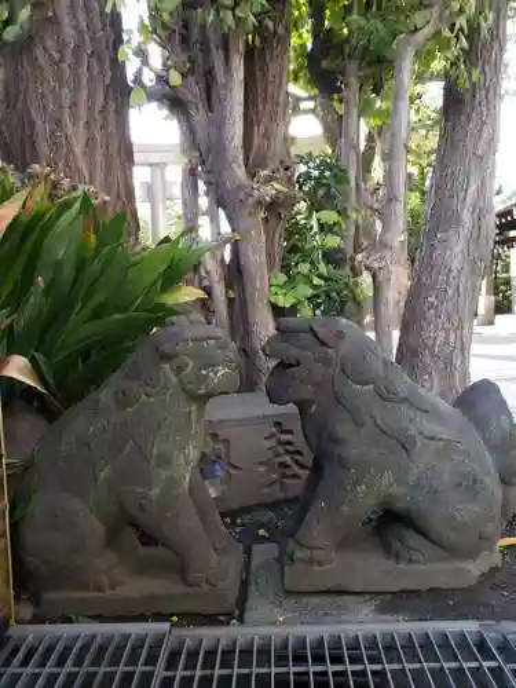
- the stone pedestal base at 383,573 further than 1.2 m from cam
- yes
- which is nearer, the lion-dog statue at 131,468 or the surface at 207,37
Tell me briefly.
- The lion-dog statue at 131,468 is the nearer one.
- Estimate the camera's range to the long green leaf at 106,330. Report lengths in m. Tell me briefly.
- Around 2.64 m.
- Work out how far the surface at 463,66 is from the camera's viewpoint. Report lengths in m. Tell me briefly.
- Looks like 3.84 m.
